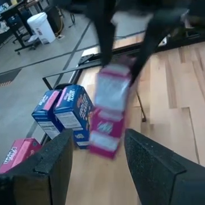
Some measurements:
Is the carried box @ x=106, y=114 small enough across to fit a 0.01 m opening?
no
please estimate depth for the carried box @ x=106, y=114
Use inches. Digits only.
8.0
